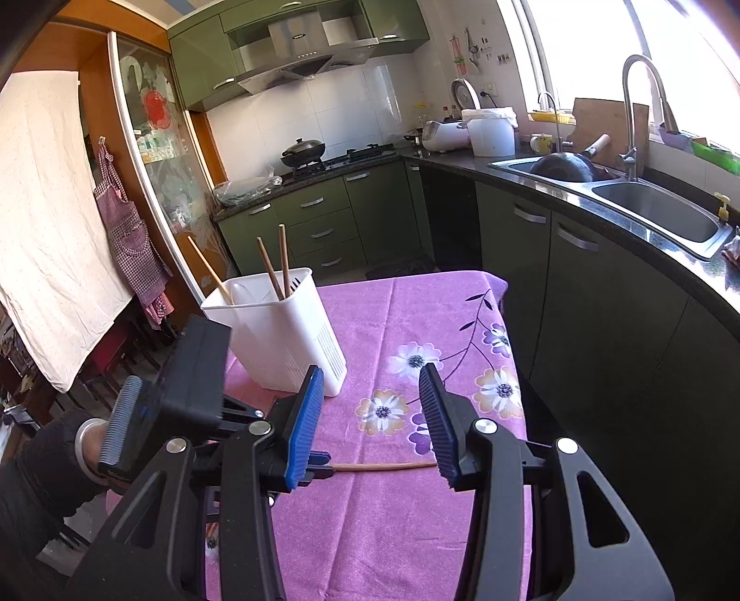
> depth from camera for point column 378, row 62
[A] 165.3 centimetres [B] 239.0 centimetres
A
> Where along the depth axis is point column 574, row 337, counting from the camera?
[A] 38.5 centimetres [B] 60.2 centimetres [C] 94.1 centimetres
B
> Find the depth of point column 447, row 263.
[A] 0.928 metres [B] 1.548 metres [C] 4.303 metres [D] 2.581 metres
B
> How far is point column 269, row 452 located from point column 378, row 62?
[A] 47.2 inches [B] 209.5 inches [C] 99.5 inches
C
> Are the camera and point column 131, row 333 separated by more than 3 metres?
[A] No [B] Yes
A
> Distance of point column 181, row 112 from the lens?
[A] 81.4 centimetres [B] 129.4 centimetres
B
